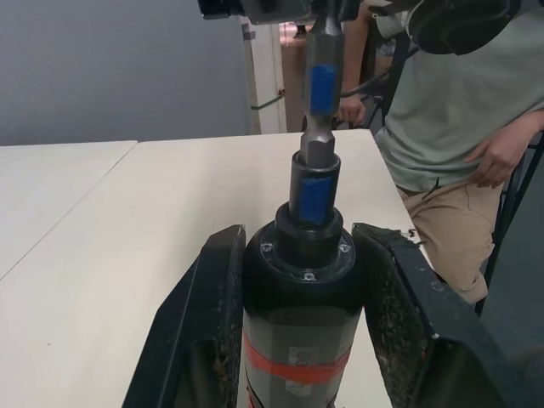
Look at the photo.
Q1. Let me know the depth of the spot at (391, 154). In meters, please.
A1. The depth is 0.892 m.

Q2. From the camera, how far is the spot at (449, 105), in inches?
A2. Roughly 30.8 in from the viewpoint.

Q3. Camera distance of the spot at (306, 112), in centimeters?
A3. Around 6.9 cm.

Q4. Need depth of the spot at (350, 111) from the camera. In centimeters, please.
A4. Looks like 89.8 cm.

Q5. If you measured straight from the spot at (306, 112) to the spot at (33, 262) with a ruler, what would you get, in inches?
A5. Around 13.9 in.

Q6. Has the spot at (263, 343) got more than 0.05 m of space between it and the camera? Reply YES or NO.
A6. YES

